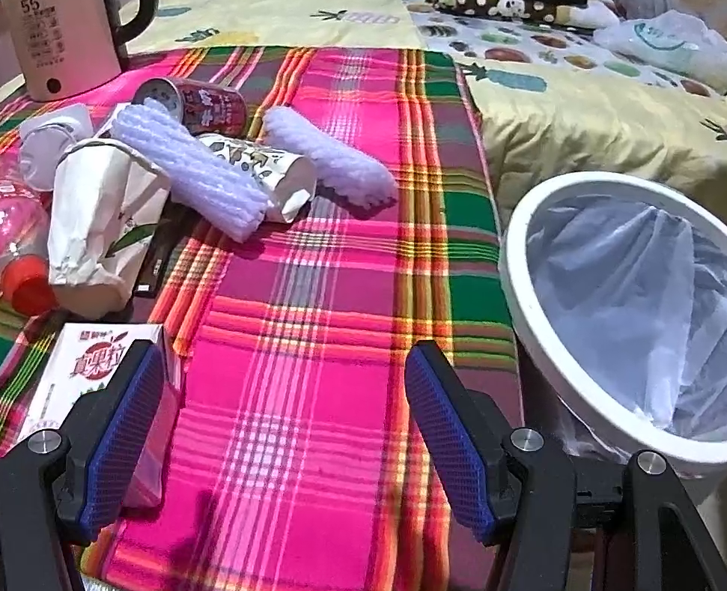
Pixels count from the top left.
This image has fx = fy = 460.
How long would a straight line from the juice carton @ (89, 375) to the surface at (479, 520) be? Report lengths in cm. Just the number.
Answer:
15.3
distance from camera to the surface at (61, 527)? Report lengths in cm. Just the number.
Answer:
5.7
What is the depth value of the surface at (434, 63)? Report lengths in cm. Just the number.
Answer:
47.1
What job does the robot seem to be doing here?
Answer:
Clearing rubbish off the table
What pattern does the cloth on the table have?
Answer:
It has a bright plaid pattern, mostly pink with green, orange and yellow stripes.
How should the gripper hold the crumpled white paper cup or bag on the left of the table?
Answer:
Gently, without squeezing hard
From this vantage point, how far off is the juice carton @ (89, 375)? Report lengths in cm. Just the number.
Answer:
15.8
